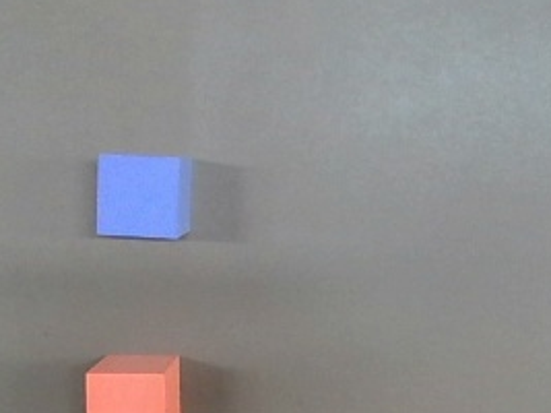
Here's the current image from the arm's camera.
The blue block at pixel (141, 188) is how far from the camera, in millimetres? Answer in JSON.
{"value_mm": 596}
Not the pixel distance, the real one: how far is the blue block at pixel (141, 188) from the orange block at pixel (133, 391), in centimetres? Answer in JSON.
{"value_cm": 15.7}
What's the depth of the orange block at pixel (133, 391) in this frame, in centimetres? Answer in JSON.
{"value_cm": 62.0}
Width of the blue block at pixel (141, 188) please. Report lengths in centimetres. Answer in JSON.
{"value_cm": 6.9}
